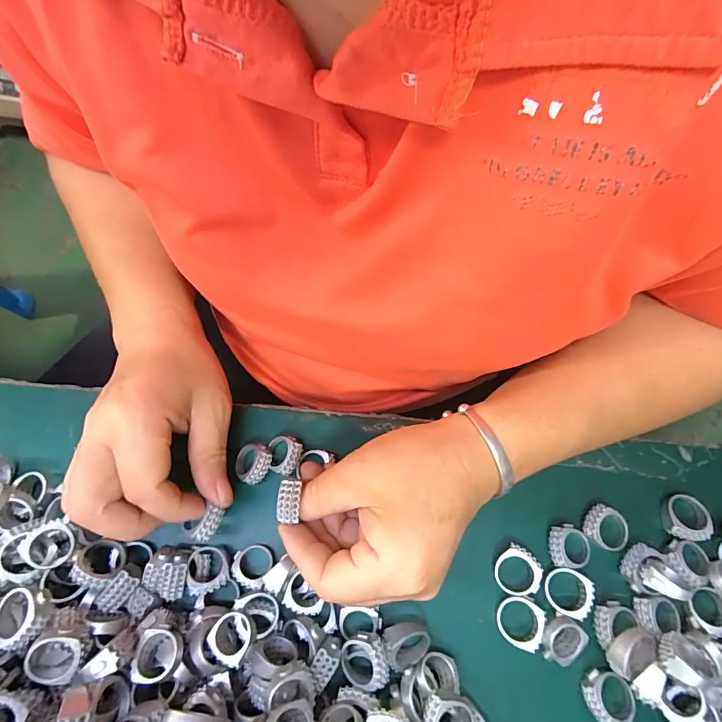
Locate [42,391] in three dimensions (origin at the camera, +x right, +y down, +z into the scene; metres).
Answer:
(-0.219, 0.021, 0.284)

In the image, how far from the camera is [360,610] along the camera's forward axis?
226 mm

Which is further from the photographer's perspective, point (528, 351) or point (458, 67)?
point (528, 351)

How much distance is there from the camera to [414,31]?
122mm

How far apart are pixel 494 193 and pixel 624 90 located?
0.153ft

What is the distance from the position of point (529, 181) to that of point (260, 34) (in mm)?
104

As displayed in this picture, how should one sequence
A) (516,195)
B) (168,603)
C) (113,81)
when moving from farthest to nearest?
(168,603), (113,81), (516,195)

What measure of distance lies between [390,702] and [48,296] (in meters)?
1.277

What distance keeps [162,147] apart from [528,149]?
6.21 inches

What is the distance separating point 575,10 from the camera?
0.110 meters

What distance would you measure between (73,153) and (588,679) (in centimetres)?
42.7

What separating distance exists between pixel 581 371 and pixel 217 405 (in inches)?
7.86

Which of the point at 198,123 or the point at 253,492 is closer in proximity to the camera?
the point at 198,123

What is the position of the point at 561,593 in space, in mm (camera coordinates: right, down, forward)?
(113, 130, 231)

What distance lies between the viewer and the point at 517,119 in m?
0.137

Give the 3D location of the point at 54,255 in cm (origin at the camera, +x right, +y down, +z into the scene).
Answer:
(-86.0, -29.7, 115.5)

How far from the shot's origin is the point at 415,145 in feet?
0.513

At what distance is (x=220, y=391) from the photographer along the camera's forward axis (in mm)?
238

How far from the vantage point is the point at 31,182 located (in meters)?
1.194

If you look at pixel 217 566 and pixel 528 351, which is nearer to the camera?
pixel 528 351

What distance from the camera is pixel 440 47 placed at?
4.83 inches

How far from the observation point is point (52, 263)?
1145 mm

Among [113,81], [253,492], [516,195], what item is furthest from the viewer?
[253,492]
